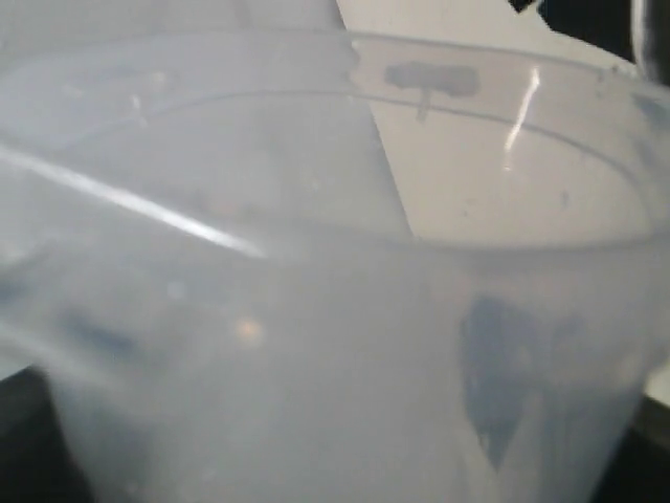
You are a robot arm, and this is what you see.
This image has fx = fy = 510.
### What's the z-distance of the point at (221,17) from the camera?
23.1 inches

